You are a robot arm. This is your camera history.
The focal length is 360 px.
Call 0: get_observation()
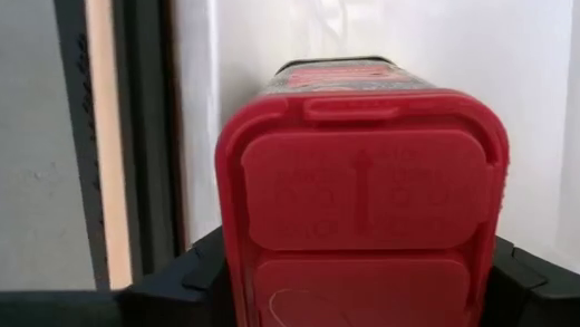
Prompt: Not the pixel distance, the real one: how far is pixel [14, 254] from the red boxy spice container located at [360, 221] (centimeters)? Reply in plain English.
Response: Straight-line distance, pixel [14, 254] to the red boxy spice container located at [360, 221]: 131.0 centimeters.

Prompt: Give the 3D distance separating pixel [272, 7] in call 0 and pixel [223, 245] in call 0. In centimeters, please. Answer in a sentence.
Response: The distance separating pixel [272, 7] in call 0 and pixel [223, 245] in call 0 is roughly 12.9 centimeters.

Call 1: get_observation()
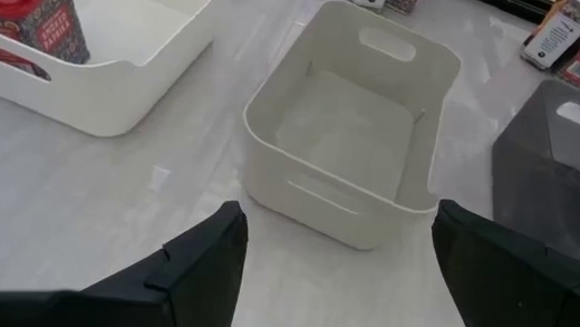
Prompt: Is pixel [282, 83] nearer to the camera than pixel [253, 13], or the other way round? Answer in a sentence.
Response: Between pixel [253, 13] and pixel [282, 83], the lens is nearest to pixel [282, 83].

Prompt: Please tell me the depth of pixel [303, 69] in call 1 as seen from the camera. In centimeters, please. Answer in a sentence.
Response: The z-distance from the camera to pixel [303, 69] in call 1 is 35.5 centimeters.

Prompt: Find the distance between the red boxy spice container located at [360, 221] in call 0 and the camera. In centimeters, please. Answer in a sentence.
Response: Along the camera's viewing axis, the red boxy spice container located at [360, 221] in call 0 is 5.6 centimeters out.

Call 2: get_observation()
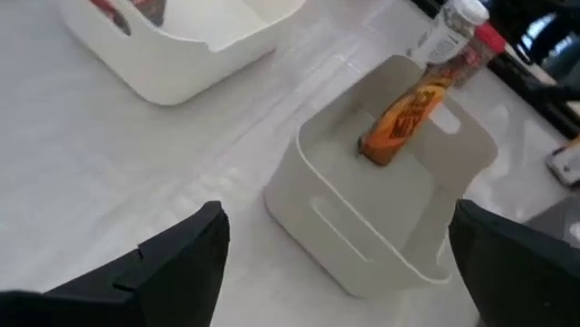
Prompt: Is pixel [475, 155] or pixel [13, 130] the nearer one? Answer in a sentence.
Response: In the comparison between pixel [475, 155] and pixel [13, 130], the closer to the camera is pixel [13, 130].

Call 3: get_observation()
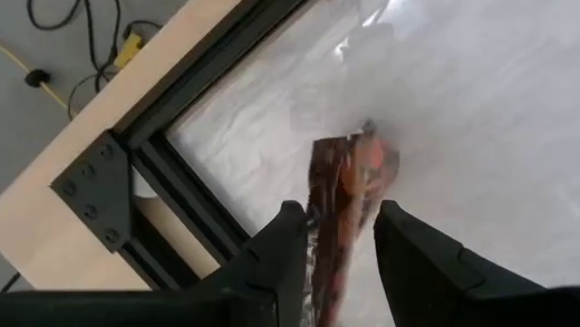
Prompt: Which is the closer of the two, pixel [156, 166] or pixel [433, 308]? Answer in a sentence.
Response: Looking at pixel [156, 166] and pixel [433, 308], what sits nearer the lens is pixel [433, 308].

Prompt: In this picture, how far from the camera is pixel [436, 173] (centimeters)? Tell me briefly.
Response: From the lens, pixel [436, 173] is about 21.2 centimeters away.

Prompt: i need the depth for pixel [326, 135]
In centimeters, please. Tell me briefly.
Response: The camera depth at pixel [326, 135] is 21.8 centimeters.

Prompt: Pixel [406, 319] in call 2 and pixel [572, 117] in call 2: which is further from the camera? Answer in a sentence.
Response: Between pixel [406, 319] in call 2 and pixel [572, 117] in call 2, the one lying at greater depth is pixel [572, 117] in call 2.

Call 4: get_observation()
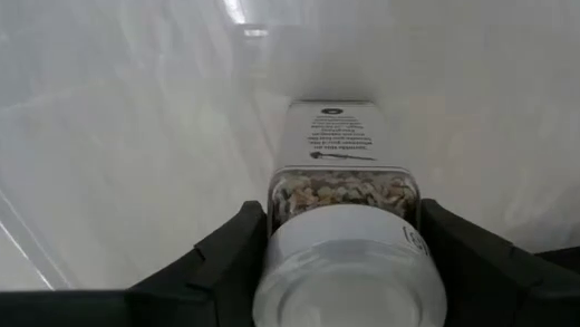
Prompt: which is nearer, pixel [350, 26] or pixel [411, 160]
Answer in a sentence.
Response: Pixel [350, 26] and pixel [411, 160] differ in depth, and the closer of them is pixel [350, 26].

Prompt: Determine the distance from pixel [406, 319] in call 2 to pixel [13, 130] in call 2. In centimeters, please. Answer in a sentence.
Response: distance from pixel [406, 319] in call 2 to pixel [13, 130] in call 2 is roughly 31.6 centimeters

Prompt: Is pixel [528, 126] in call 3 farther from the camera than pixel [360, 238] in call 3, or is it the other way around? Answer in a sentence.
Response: From the camera's viewpoint, the farther of pixel [528, 126] in call 3 and pixel [360, 238] in call 3 is pixel [360, 238] in call 3.

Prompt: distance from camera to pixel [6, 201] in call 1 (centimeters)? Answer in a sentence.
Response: The camera sees pixel [6, 201] in call 1 at a depth of 24.8 centimeters.

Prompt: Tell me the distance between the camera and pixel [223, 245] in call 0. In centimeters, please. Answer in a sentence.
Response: The range from the camera to pixel [223, 245] in call 0 is 7.6 centimeters.

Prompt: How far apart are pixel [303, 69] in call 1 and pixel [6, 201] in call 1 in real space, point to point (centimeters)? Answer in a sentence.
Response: Between pixel [303, 69] in call 1 and pixel [6, 201] in call 1, the distance is 25.8 centimeters.

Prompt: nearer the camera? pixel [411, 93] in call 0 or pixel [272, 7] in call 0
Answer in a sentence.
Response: Checking pixel [411, 93] in call 0 against pixel [272, 7] in call 0, the one with less depth is pixel [411, 93] in call 0.

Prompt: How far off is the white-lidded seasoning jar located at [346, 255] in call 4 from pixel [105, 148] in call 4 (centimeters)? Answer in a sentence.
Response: A straight line from pixel [105, 148] in call 4 to the white-lidded seasoning jar located at [346, 255] in call 4 would be 16.3 centimeters long.

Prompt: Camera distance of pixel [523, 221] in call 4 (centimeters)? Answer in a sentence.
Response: Pixel [523, 221] in call 4 lies at roughly 19.5 centimeters from the camera.

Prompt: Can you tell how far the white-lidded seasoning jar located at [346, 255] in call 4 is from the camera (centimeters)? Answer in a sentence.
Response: The distance from the camera to the white-lidded seasoning jar located at [346, 255] in call 4 is 7.9 centimeters.

